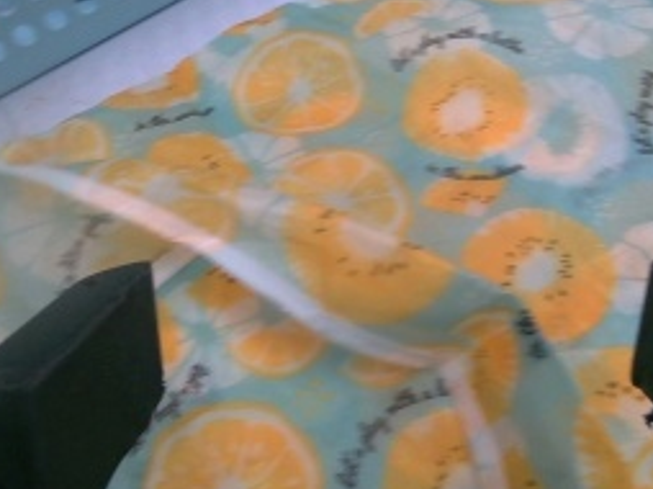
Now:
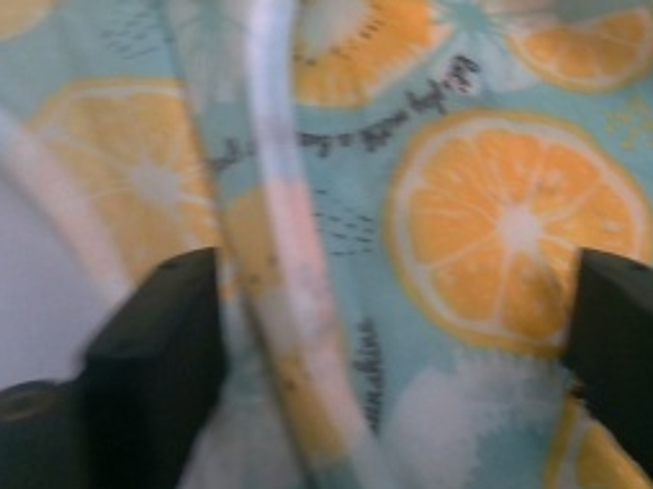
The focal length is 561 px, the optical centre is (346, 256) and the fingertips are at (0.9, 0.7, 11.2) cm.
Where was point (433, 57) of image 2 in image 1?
[177, 370]
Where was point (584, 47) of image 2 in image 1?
[281, 342]
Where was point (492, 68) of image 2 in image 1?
[217, 370]
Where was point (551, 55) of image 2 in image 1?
[258, 353]
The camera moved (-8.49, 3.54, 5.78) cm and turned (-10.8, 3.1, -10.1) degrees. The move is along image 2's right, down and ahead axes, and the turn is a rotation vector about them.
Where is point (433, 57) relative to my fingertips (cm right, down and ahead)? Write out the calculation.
In image 1: (177, 370)
Lens distortion: small
Corrected for the turn = (177, 370) rotated by (10.8, -3.1, 10.1) degrees = (138, 230)
Disparity in x = 138 − 433 = -295 px
Pixels from centre = 138 − 346 = -208 px
Depth = (focal length × move right − pixels from centre × move ahead) / disparity = (561 × (-8.49) − (-208) × 5.78) / (-295) = (-4762.89 − (-1202.24)) / (-295) = -3560.65 / (-295) = 12.1 cm
Right of the camera = (x − centre x) × depth / focal length = (433 − 346) × 12.1 / 561 = 1.9 cm
Down from the camera = (y − centre y) × depth / focal length = (57 − 256) × 12.1 / 561 = -4.3 cm
From the fingertips = (right, down, depth) − fingertips = (1.9, -4.3, 12.1) − (0.9, 0.7, 11.2) = (1.0, -5.0, 0.9) cm
Would the fingertips close on that exact spot? no
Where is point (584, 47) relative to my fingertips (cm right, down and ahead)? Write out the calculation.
In image 1: (281, 342)
Lens distortion: small
Corrected for the turn = (281, 342) rotated by (10.8, -3.1, 10.1) degrees = (246, 221)
Disparity in x = 246 − 584 = -338 px
Pixels from centre = 246 − 346 = -100 px
Depth = (focal length × move right − pixels from centre × move ahead) / disparity = (561 × (-8.49) − (-100) × 5.78) / (-338) = (-4762.89 − (-578)) / (-338) = -4184.89 / (-338) = 12.4 cm
Right of the camera = (x − centre x) × depth / focal length = (584 − 346) × 12.4 / 561 = 5.3 cm
Down from the camera = (y − centre y) × depth / focal length = (47 − 256) × 12.4 / 561 = -4.6 cm
From the fingertips = (right, down, depth) − fingertips = (5.3, -4.6, 12.4) − (0.9, 0.7, 11.2) = (4.4, -5.3, 1.2) cm
Would the fingertips close on that exact spot? no
